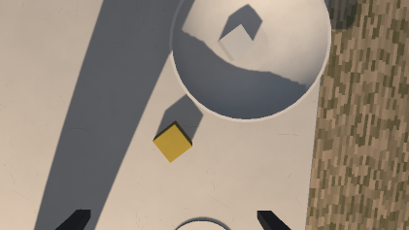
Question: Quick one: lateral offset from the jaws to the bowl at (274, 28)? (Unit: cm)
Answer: 11.1 centimeters to the right.

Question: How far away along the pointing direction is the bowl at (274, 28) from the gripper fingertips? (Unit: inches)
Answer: ~8.2 inches.

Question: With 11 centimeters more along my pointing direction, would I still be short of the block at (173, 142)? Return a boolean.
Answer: True

